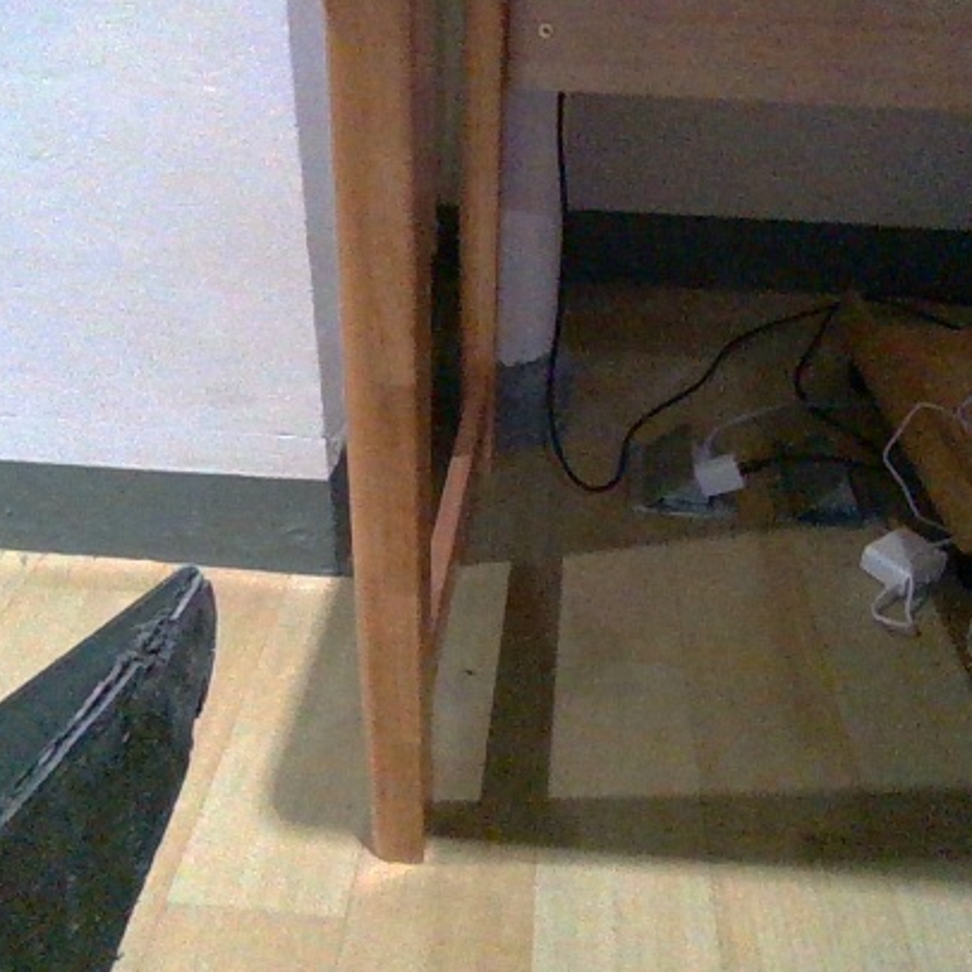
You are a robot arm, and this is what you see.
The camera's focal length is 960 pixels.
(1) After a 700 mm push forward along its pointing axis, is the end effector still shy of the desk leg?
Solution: No
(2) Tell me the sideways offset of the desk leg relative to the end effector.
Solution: Left: 71 mm
